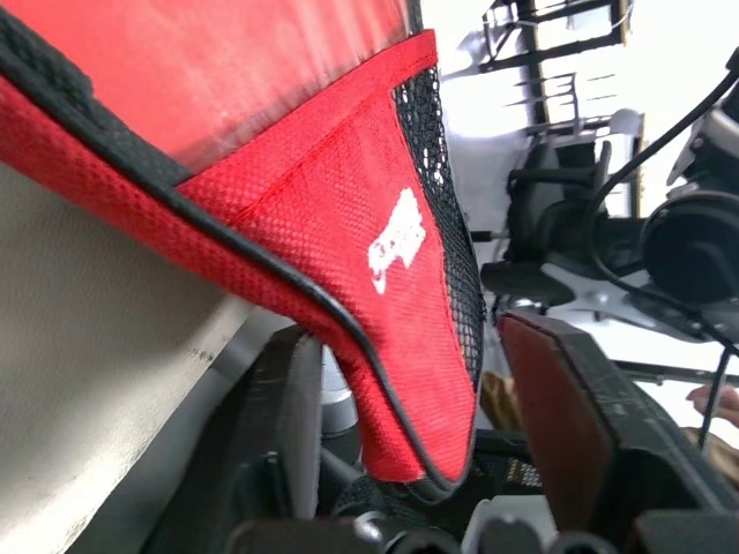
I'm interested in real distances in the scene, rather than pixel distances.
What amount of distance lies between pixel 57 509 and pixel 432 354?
3.73 inches

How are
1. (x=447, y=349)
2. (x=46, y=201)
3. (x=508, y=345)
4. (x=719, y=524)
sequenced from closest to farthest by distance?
(x=719, y=524) → (x=46, y=201) → (x=508, y=345) → (x=447, y=349)

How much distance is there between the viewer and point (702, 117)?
0.220 metres

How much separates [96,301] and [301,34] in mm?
85

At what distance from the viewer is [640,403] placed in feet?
0.224

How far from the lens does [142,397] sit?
97 mm

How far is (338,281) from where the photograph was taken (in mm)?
87

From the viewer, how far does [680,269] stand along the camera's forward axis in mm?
221

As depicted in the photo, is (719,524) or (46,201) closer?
(719,524)

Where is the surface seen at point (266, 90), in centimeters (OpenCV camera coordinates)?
(-2.5, -4.6, 10.4)

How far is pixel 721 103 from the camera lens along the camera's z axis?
220 mm

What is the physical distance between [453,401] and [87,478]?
0.098m

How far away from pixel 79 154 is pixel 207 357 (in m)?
0.057

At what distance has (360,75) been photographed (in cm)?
12.3

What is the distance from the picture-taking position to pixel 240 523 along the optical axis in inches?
2.52

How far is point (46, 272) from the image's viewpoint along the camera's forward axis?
83 millimetres

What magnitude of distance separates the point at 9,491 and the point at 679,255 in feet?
0.861

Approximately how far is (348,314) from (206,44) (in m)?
0.062

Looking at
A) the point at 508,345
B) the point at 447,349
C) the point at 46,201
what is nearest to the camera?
the point at 46,201

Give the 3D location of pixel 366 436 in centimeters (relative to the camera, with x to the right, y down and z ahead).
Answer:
(-0.1, 3.4, 10.2)

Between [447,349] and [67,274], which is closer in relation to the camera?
[67,274]

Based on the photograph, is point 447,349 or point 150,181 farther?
point 447,349

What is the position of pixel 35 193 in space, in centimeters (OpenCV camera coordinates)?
(-6.0, -1.7, 7.9)
